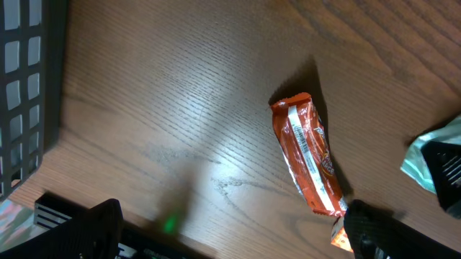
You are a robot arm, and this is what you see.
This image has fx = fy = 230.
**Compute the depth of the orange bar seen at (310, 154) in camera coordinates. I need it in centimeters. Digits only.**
24.6

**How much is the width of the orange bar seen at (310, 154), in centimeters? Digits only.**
4.5

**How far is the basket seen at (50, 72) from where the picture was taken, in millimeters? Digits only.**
252

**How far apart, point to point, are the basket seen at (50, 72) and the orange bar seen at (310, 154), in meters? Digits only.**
0.294

